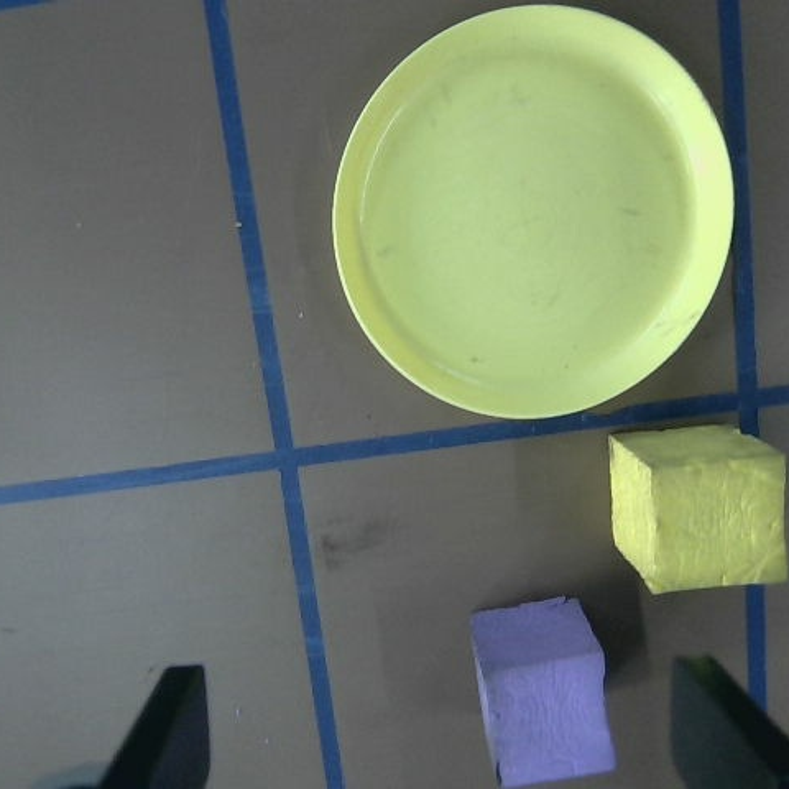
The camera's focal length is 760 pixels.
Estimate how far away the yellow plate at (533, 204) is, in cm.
35.3
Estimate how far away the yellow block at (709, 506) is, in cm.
35.8
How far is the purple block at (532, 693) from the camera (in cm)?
36.2
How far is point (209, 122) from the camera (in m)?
0.363
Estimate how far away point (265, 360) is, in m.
0.385
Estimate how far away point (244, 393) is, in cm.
38.9
